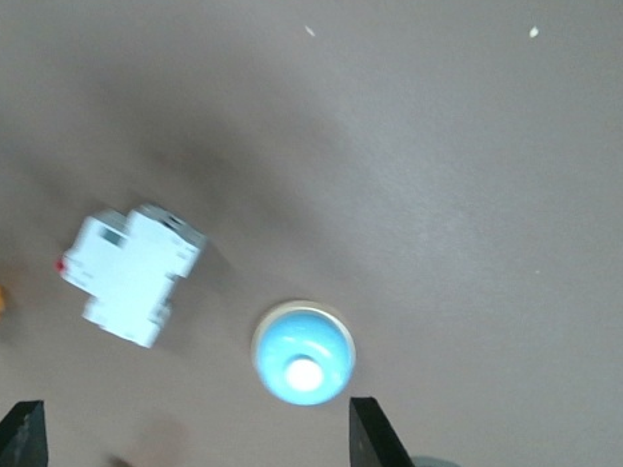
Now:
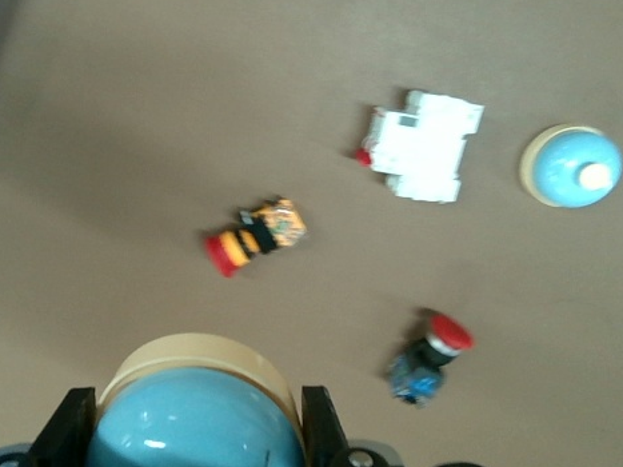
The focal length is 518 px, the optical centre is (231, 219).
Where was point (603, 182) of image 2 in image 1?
[312, 385]
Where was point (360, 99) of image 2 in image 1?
[93, 193]
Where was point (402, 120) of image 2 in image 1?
[106, 234]
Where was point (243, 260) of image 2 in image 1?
out of view
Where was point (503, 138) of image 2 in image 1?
[244, 294]
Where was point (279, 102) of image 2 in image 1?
[9, 168]
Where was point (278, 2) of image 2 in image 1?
[31, 60]
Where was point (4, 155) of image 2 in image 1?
out of view
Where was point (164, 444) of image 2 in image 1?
out of view
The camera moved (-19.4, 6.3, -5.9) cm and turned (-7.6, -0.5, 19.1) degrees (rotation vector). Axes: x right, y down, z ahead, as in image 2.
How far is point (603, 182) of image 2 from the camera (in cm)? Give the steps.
In image 1: (312, 385)
Lens distortion: small
Corrected for the turn = (312, 385) rotated by (7.6, 0.5, -19.1) degrees = (352, 278)
Parallax in x = 352 − 603 = -251 px
Pixels from centre = 352 − 231 = 121 px
Depth = (focal length × move right − pixels from centre × move ahead) ÷ parallax = (518 × (-19.4) − 121 × (-5.9)) ÷ (-251) = (-10049.2 − (-713.9)) ÷ (-251) = -9335.3 ÷ (-251) = 37.2 cm
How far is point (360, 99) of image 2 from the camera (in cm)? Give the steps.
In image 1: (93, 193)
Lens distortion: small
Corrected for the turn = (93, 193) rotated by (7.6, 0.5, -19.1) degrees = (84, 171)
Parallax in x = 84 − 360 = -276 px
Pixels from centre = 84 − 231 = -147 px
Depth = (focal length × move right − pixels from centre × move ahead) ÷ parallax = (518 × (-19.4) − (-147) × (-5.9)) ÷ (-276) = (-10049.2 − 867.3) ÷ (-276) = -10916.5 ÷ (-276) = 39.6 cm
